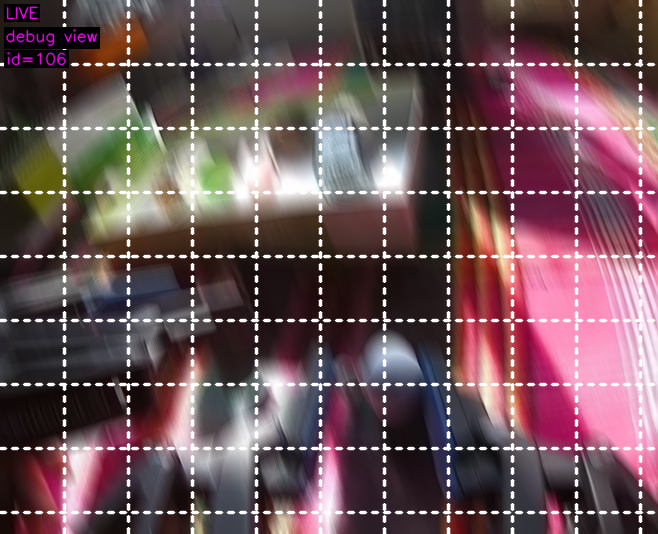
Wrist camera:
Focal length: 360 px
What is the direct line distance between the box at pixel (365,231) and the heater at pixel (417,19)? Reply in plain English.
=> Going straight from the box at pixel (365,231) to the heater at pixel (417,19) covers 7.9in.
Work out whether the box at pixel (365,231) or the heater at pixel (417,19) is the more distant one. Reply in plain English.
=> For the box at pixel (365,231) versus the heater at pixel (417,19), the deeper object is the heater.
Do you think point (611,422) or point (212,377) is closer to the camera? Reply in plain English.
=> Of point (611,422) and point (212,377), the camera is closer to point (611,422).
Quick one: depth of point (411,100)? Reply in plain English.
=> As far as I can tell, point (411,100) is 9.2in from the camera.
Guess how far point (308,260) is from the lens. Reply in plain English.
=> The depth of point (308,260) is 7.1in.
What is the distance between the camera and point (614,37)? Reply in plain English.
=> Point (614,37) has a depth from the camera of 12.5in.
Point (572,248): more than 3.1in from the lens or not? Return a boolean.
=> true
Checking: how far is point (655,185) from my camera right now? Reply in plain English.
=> The distance from the camera to point (655,185) is 5.5in.
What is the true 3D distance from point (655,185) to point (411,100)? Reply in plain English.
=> The estimated distance from point (411,100) to point (655,185) is 7.1in.
